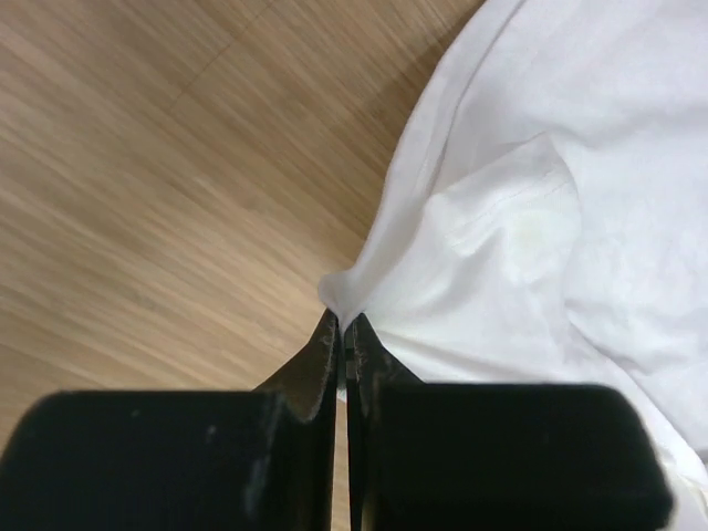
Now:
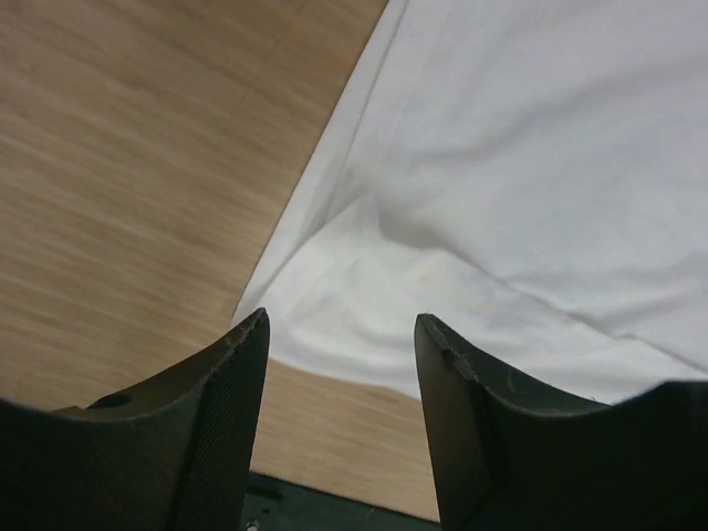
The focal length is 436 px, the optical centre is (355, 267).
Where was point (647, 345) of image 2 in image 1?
hidden
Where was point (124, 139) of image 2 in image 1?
[22, 59]
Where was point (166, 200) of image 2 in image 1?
[75, 165]
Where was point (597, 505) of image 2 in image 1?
on the gripper
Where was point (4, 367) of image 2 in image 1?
out of view
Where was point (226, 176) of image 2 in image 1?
[174, 151]
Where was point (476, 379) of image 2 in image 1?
on the gripper
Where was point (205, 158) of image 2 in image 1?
[149, 119]
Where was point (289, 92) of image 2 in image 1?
[288, 60]
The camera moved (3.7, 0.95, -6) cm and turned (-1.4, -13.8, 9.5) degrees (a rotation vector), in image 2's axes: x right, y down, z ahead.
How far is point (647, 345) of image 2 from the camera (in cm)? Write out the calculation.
In image 1: hidden, so can't triangulate
Depth by eye ≈ 33.7 cm
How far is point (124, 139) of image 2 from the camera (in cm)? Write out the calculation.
In image 1: (22, 59)
Lens distortion: small
Without the rotation = (22, 59) rotated by (1.4, 13.8, -9.5) degrees = (137, 119)
Parallax in y = 119 − 139 = -20 px
Pixels from centre = 119 − 267 = -148 px
Depth = (focal length × move down − pixels from centre × move ahead) / parallax = (436 × 0.95 − (-148) × (-6)) / (-20) = (414.2 − 888) / (-20) = -473.8 / (-20) = 23.7 cm
